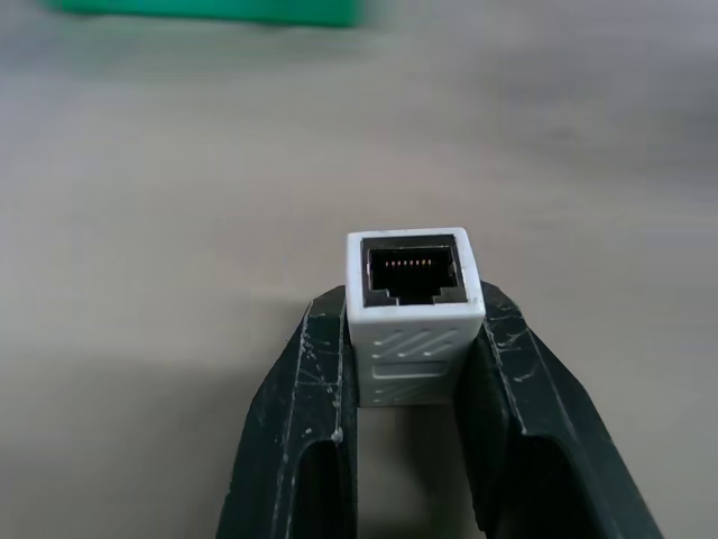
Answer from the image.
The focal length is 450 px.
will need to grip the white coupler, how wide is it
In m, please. 0.021 meters
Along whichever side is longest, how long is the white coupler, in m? 0.034 meters
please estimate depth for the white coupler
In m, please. 0.070 meters
